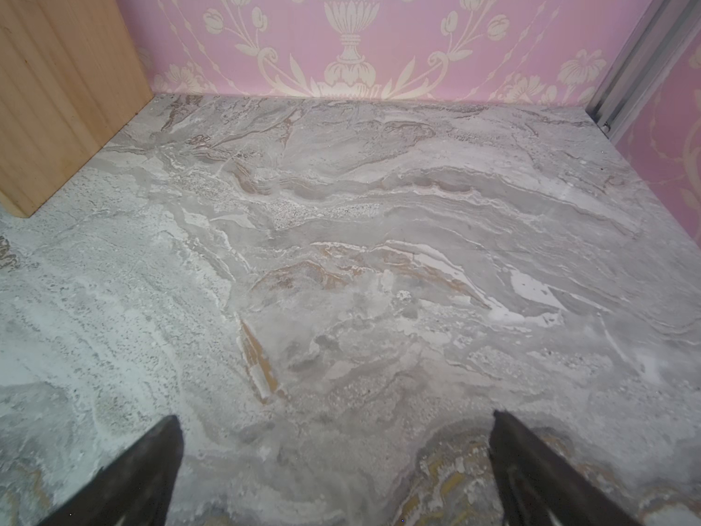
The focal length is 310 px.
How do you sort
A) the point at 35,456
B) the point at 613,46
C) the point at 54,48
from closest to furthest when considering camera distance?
1. the point at 35,456
2. the point at 54,48
3. the point at 613,46

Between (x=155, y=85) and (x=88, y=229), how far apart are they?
0.26 m

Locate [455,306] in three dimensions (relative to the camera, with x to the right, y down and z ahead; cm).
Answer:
(6.9, 2.7, 21.4)

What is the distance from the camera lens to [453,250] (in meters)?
0.24

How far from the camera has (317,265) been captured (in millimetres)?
228

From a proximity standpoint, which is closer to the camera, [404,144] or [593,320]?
[593,320]

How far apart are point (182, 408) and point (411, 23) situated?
15.91 inches

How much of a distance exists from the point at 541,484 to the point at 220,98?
0.42 m

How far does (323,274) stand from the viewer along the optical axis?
0.734 ft

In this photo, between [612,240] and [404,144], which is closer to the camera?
[612,240]

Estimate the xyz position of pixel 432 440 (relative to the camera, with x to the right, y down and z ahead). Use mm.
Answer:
(41, 85, 167)

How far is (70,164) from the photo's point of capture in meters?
0.27

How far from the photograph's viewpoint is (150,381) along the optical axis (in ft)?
0.57

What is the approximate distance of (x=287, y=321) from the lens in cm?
20.1

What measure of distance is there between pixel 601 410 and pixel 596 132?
29.9cm

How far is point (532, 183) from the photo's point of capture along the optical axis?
294 mm

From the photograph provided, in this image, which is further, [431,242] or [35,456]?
[431,242]

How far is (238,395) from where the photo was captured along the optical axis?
174mm

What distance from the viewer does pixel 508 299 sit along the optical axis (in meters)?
0.22

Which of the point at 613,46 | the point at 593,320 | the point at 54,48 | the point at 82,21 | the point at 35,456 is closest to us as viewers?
the point at 35,456

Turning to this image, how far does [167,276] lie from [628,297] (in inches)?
12.58

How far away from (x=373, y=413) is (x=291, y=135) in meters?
0.26

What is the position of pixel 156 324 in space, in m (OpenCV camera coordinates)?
(-0.125, 0.037, 0.195)
